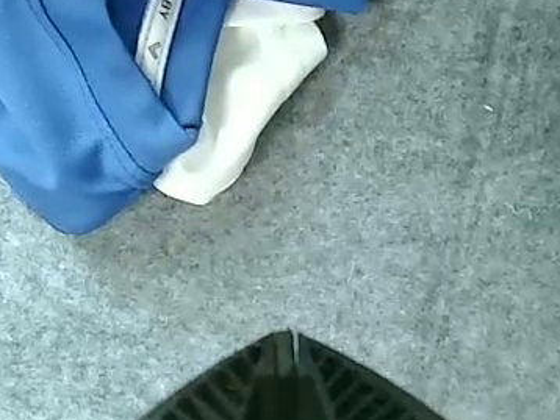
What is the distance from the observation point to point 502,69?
0.791ft

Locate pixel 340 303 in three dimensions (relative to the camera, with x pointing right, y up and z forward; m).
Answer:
(0.023, -0.036, 0.265)

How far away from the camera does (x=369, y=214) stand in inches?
10.19

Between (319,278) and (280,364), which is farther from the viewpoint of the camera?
(319,278)

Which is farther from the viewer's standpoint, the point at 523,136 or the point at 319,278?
the point at 319,278

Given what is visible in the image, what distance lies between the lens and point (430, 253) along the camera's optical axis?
0.253m

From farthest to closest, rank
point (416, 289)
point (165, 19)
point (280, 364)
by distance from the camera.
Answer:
point (416, 289)
point (165, 19)
point (280, 364)

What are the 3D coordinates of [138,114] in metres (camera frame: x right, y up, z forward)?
(-0.046, 0.031, 0.235)

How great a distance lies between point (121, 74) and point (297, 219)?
0.082 meters

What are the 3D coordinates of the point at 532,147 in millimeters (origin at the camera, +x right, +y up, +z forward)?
(88, 22, 240)

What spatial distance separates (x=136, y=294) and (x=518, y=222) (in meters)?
0.152

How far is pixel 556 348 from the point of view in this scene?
0.242 meters

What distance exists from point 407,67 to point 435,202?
0.161ft

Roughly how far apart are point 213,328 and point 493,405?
4.38 inches

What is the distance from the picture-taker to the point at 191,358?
28.5 cm

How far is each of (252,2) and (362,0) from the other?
3.6 centimetres

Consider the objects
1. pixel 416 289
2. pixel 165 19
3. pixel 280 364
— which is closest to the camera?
pixel 280 364

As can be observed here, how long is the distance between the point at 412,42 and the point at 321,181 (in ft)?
0.196

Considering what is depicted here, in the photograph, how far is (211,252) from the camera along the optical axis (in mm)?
279

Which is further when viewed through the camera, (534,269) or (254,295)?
(254,295)

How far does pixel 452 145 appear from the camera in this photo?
24.8cm

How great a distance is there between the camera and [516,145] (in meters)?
0.242

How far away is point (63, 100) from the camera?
0.238 m
